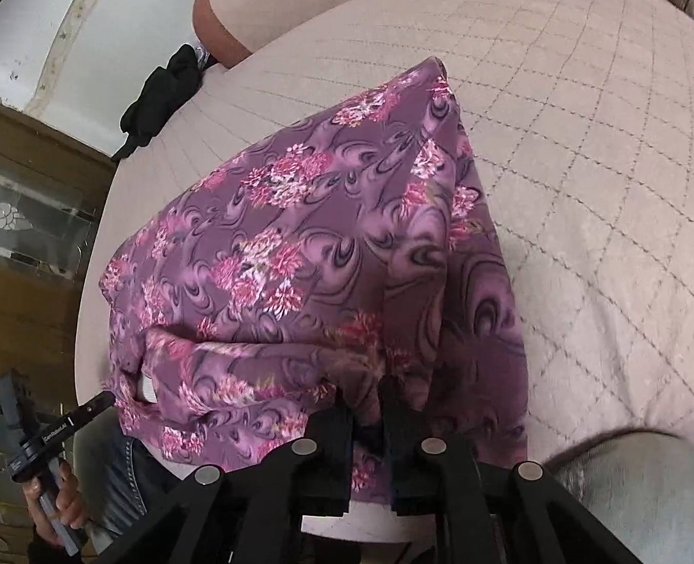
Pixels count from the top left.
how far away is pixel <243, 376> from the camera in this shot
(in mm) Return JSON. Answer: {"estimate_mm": 157}
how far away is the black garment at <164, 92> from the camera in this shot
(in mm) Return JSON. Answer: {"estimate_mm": 508}
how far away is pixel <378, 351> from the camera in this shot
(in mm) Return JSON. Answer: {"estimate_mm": 147}
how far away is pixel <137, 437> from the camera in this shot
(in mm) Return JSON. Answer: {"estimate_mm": 255}
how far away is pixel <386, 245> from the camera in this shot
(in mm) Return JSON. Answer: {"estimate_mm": 160}
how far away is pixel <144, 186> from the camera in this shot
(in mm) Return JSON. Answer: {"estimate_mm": 465}
